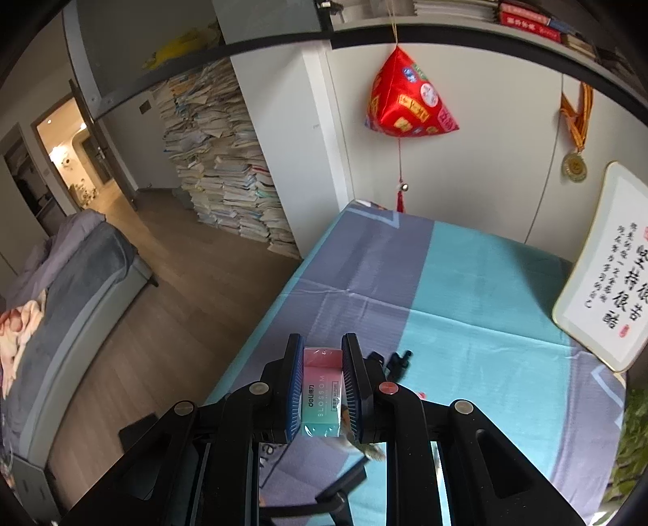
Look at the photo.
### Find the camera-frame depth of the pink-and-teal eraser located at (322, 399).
11.1cm

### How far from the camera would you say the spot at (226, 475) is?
4.3cm

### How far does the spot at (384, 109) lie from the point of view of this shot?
33.2cm

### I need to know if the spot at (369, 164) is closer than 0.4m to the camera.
no

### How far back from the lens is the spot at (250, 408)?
6.9cm

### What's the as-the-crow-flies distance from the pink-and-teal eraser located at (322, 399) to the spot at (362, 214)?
38.6cm

